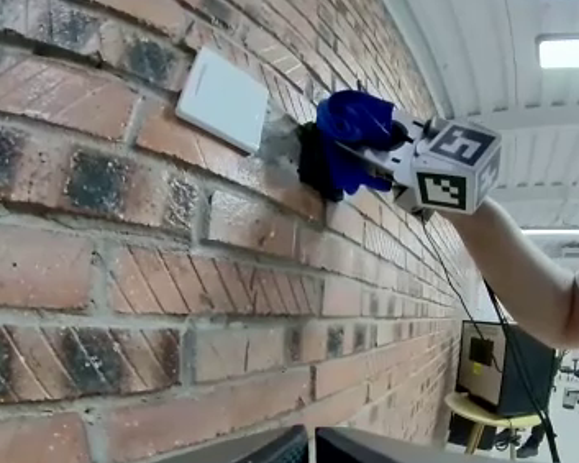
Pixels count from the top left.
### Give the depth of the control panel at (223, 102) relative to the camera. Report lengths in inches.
9.4

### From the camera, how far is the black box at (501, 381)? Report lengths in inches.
31.1

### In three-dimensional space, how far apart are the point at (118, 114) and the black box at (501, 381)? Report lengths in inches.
59.1

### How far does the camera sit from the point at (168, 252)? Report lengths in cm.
18.8

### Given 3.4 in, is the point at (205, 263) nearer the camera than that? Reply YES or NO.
NO

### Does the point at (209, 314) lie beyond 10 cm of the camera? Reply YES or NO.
YES

